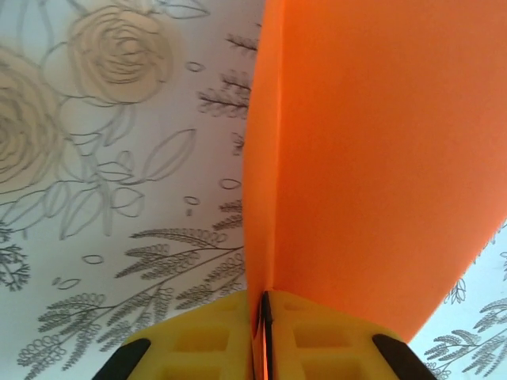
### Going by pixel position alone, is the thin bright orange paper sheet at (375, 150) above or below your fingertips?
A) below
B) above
B

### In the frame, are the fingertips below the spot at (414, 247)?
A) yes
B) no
A

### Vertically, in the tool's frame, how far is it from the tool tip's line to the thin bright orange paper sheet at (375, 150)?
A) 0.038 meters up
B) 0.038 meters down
A

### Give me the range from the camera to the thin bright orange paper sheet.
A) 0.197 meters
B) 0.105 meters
B

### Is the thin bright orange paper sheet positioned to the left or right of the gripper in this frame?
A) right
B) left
A

